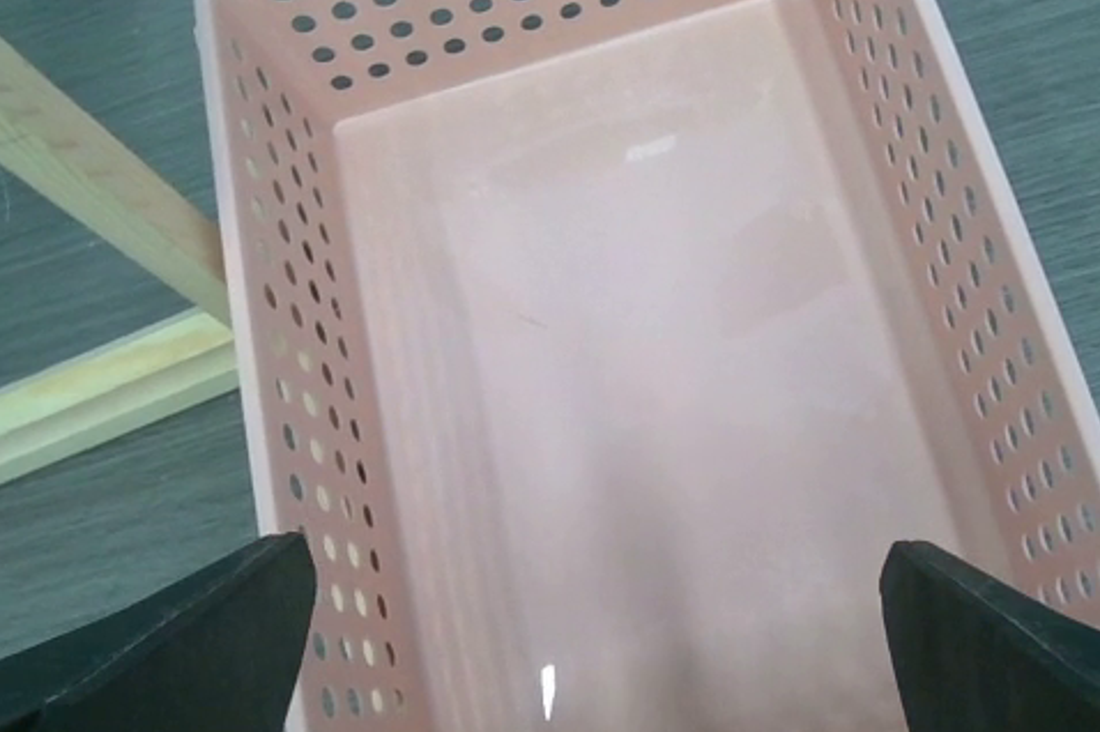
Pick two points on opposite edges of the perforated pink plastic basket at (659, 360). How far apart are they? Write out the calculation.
Physical span ≈ 20.9 cm
Opposite edges: (249, 448), (1041, 276)
Span in pixels = √((1041 − 249)² + (448 − 276)²) = 810 px
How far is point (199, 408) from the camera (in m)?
0.368
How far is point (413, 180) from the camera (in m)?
0.375
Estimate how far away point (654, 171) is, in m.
0.361
